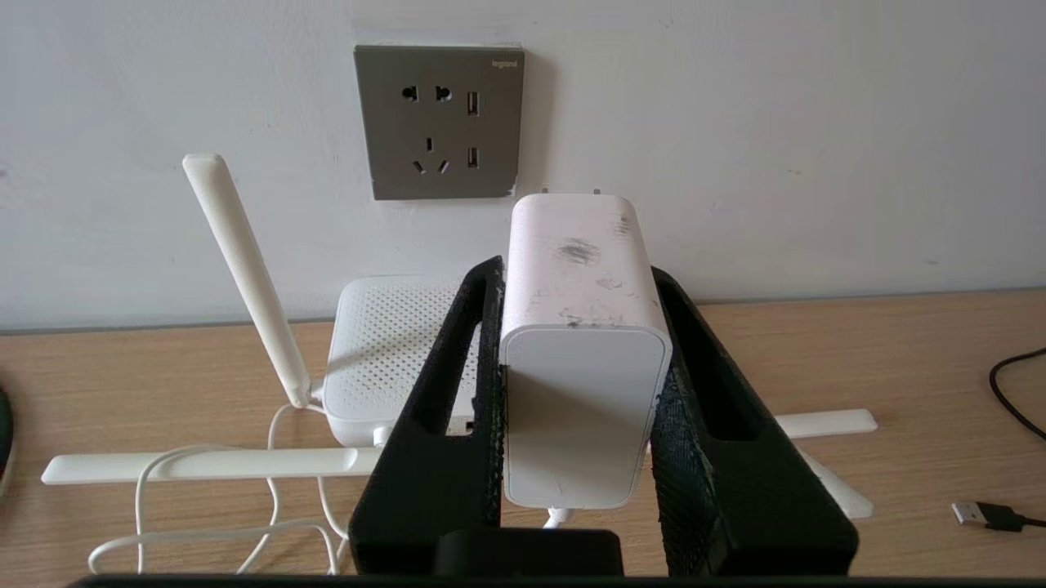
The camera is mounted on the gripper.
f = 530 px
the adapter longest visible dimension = 3 in
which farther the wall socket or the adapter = The wall socket
